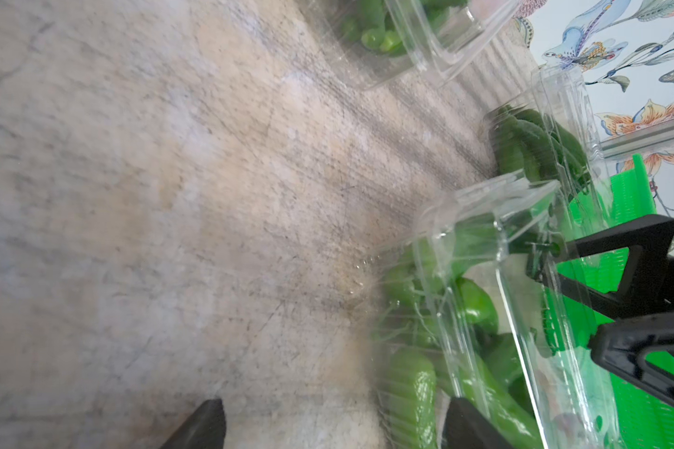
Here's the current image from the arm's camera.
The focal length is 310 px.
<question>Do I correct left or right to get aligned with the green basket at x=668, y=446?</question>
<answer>Right.</answer>
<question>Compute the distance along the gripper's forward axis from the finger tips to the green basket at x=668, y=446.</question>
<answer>The green basket at x=668, y=446 is 114 mm ahead.</answer>
